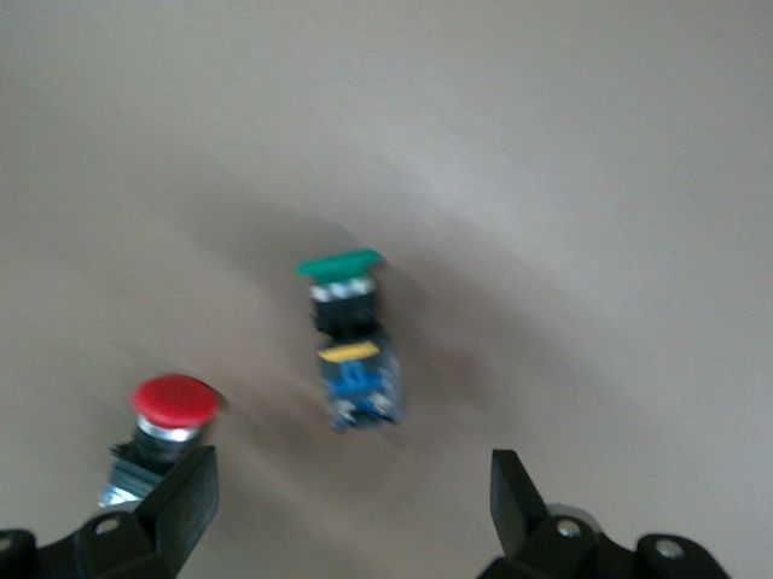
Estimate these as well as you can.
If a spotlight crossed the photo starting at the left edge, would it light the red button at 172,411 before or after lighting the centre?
before
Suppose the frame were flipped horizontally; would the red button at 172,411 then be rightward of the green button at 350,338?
yes
